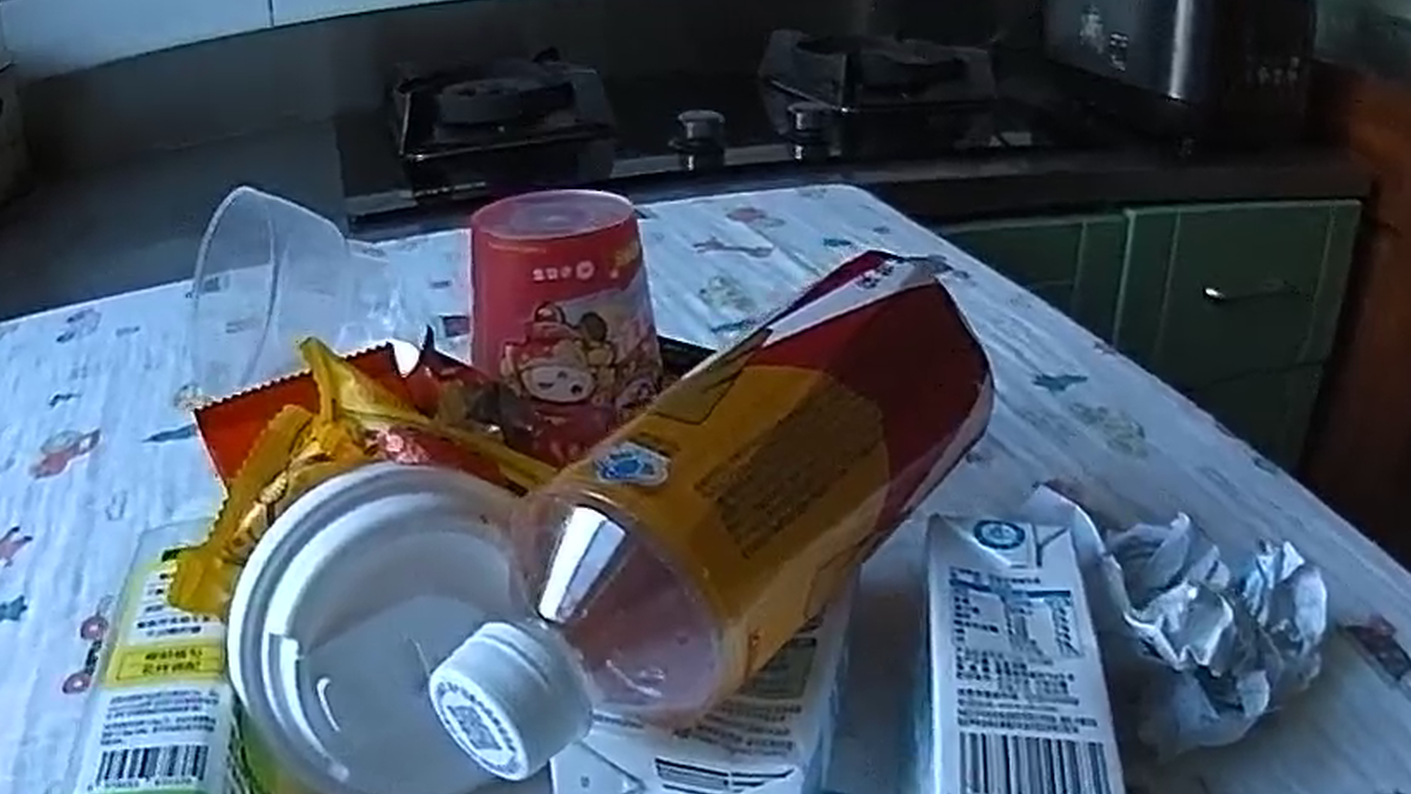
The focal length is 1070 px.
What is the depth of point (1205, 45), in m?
0.864
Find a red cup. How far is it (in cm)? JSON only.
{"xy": [559, 303], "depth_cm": 33.7}
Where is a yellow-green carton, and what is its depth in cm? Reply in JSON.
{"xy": [171, 691], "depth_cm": 25.0}
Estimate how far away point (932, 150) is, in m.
0.903
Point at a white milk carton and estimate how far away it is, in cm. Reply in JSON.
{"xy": [1006, 734], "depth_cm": 20.4}
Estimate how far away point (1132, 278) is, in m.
0.918
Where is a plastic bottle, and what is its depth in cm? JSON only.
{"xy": [714, 510], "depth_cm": 22.2}
